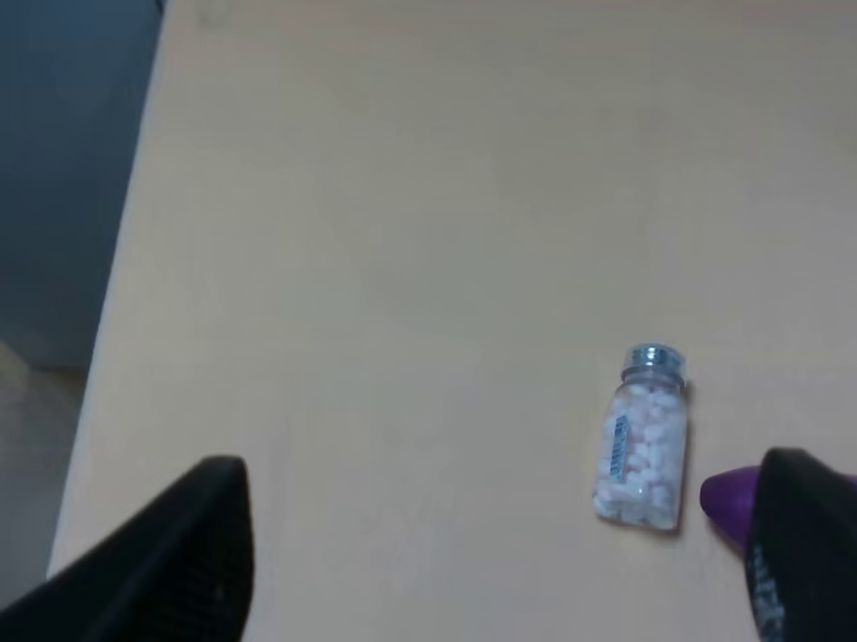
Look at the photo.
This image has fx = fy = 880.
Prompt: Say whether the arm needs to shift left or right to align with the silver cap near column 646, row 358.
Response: Right.

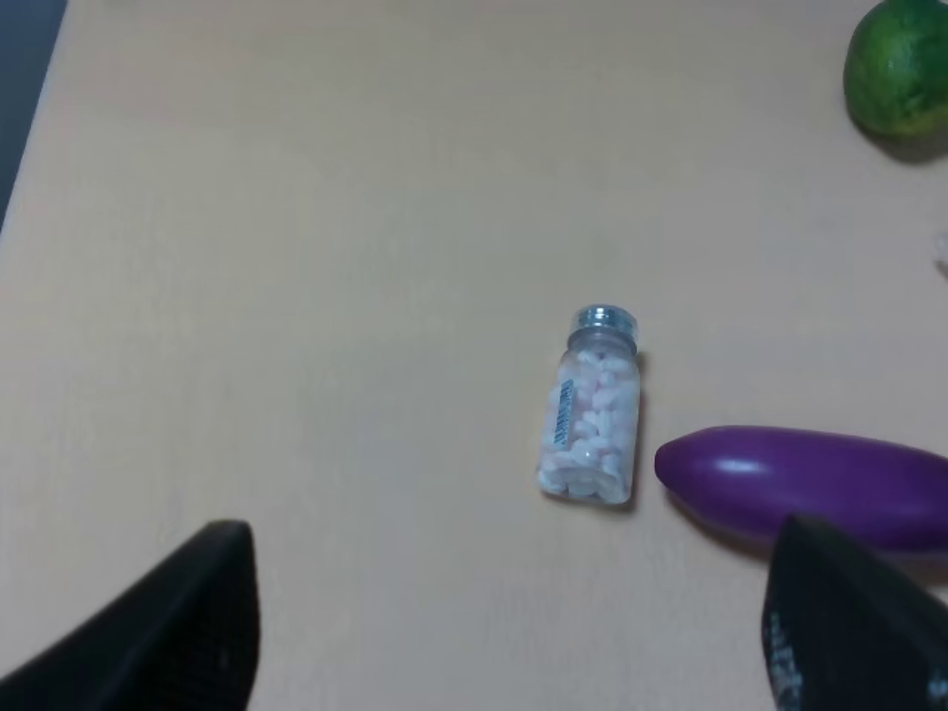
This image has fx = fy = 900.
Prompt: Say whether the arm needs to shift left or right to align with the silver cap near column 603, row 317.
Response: Right.

